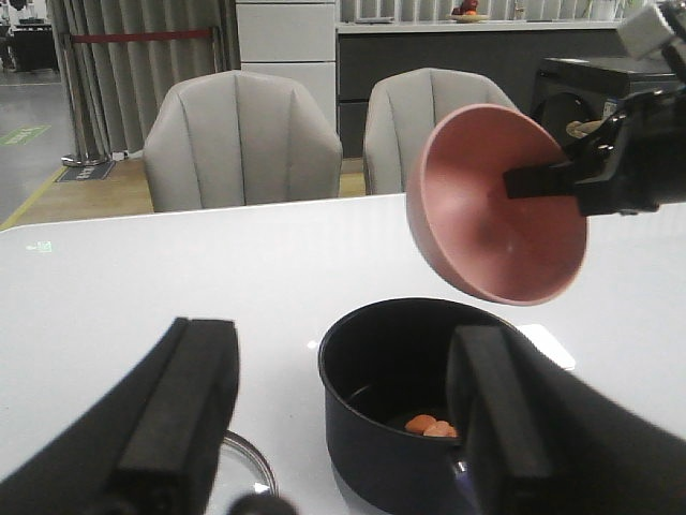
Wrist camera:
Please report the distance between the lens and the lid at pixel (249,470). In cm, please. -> 40.8 cm or so.
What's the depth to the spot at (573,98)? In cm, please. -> Roughly 214.8 cm.
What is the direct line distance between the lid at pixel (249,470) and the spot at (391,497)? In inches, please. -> Looks like 4.6 in.
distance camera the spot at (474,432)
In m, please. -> Close to 0.097 m.
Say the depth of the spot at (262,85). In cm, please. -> Close to 137.4 cm.
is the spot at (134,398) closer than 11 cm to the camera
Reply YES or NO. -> YES
